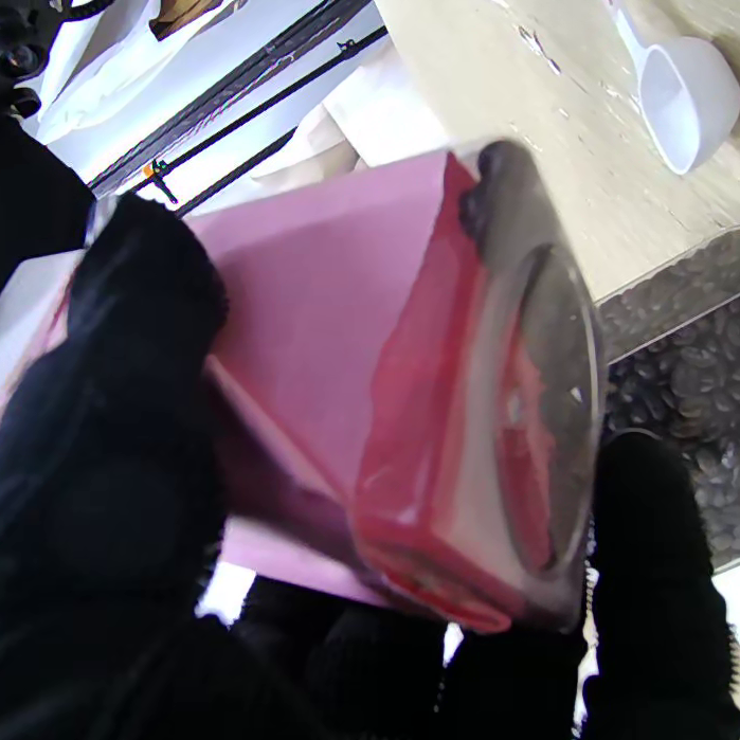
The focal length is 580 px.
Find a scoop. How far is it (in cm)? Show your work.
Pixel: (686, 77)
Opposite edges: (637, 89), (725, 60)
Apparent size = √((725 - 637)² + (89 - 60)²) = 93 px
Physical size ≈ 3.5 cm
Depth = focal length · physical size / apparent size = 580 · 3.5 / 93 = 21.8 cm
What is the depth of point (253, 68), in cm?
276.8
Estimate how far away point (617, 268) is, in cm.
45.8
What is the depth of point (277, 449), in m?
0.08
